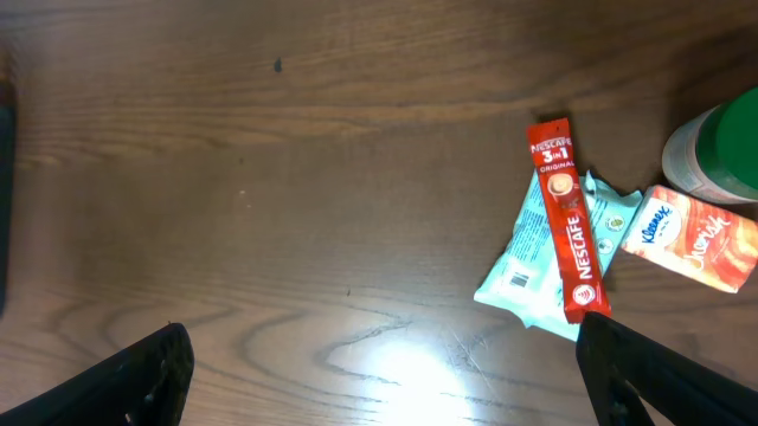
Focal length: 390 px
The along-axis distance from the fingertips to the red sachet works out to 189 millimetres.
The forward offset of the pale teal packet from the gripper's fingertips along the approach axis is 182 millimetres.
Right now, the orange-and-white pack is 286 millimetres from the gripper tips.
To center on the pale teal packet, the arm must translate right.
